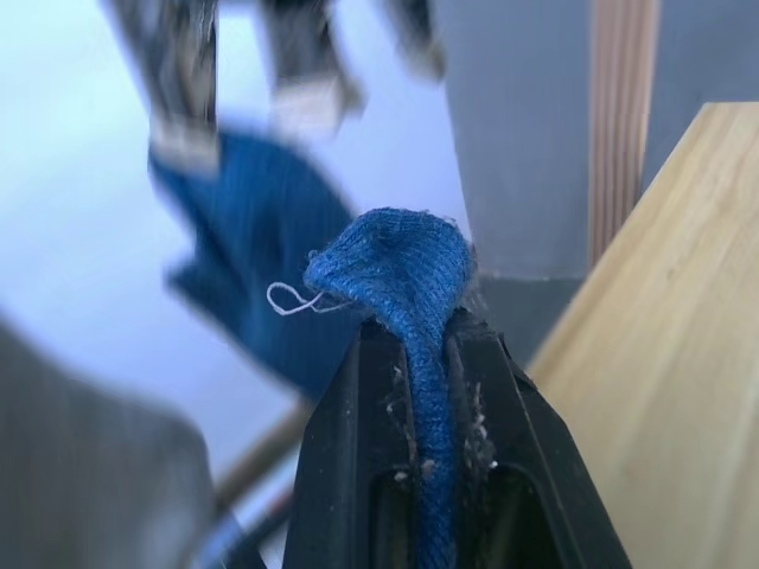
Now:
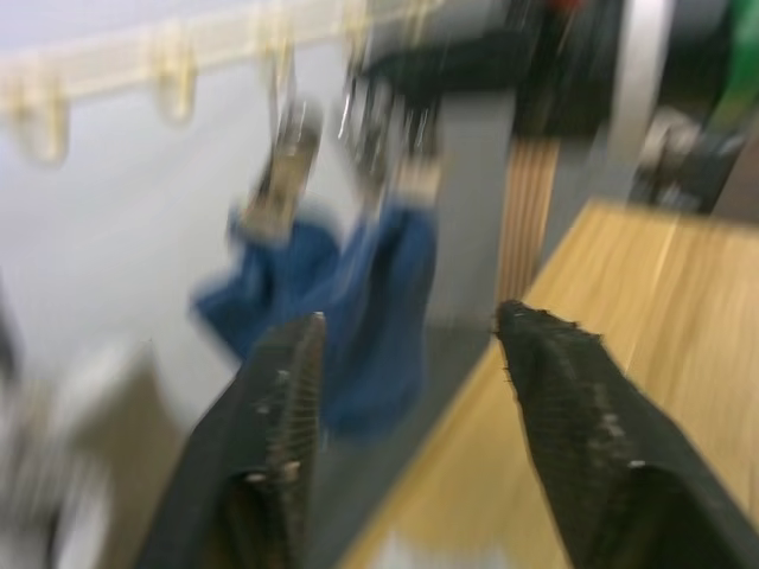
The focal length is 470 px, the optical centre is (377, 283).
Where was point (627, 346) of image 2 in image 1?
out of view
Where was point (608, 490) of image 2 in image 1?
on the gripper
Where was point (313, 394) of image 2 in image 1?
on the gripper
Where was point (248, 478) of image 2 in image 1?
on the gripper
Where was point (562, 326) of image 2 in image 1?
on the gripper
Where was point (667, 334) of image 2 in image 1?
out of view
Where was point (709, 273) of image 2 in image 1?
out of view
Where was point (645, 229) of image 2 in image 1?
out of view
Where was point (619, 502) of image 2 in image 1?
on the gripper
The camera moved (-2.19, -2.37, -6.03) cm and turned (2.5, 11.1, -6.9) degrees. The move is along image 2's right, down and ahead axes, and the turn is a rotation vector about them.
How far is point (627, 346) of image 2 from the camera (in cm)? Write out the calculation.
In image 1: out of view, so can't triangulate
Depth ≈ 37.5 cm
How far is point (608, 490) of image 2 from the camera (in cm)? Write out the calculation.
In image 1: it moves with the camera, so can't triangulate
Depth ≈ 6.1 cm
